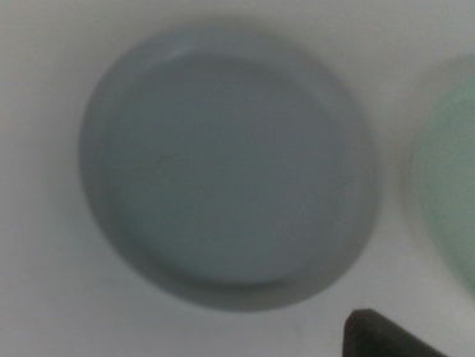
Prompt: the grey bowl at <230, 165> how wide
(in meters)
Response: Somewhere near 0.183 m.

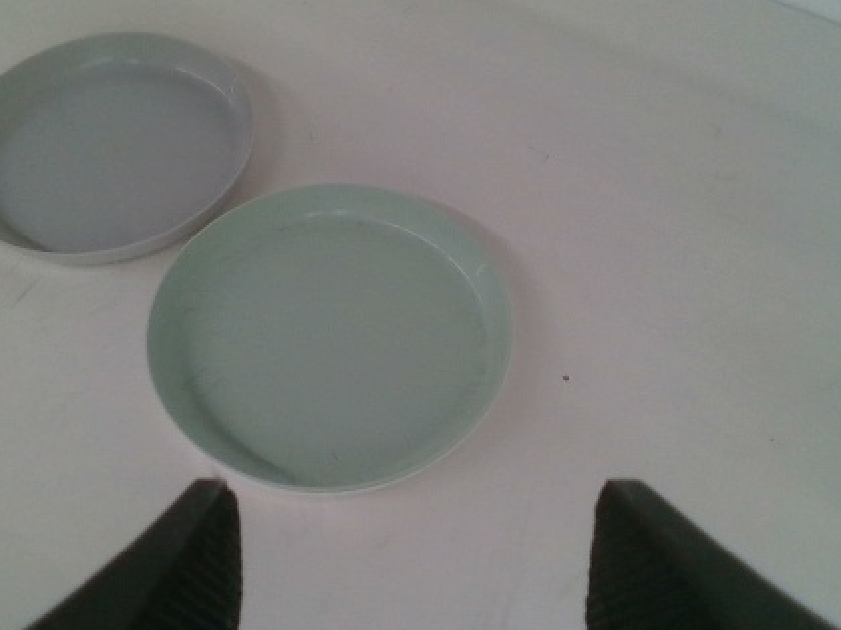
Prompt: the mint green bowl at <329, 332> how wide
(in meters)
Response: Somewhere near 0.182 m.

